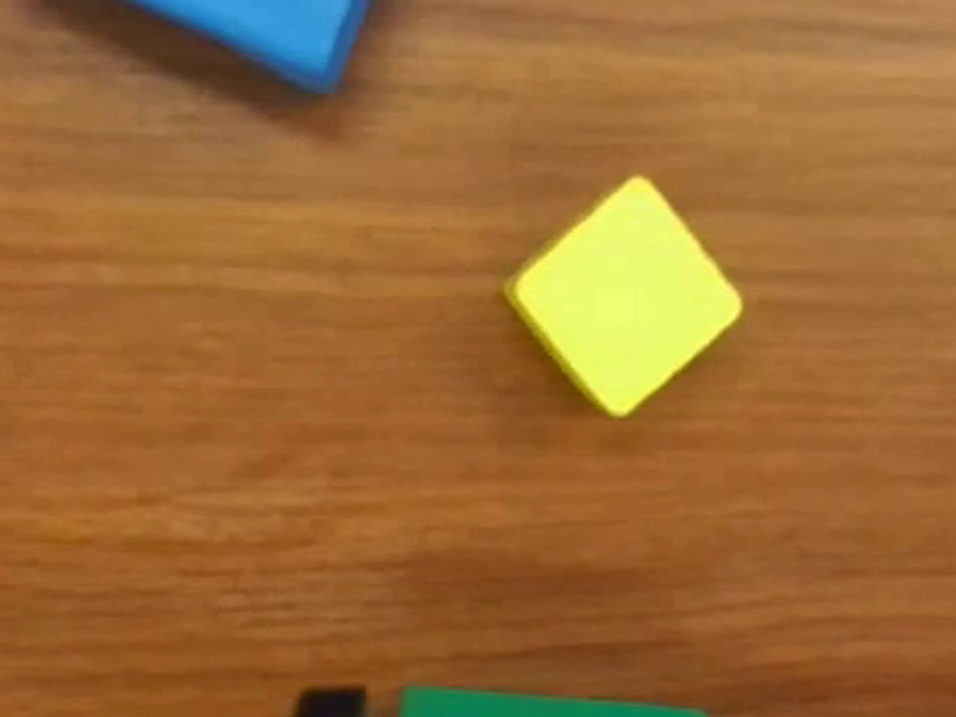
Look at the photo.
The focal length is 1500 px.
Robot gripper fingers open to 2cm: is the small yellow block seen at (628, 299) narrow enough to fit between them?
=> No
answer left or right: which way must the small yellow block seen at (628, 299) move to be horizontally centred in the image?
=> left
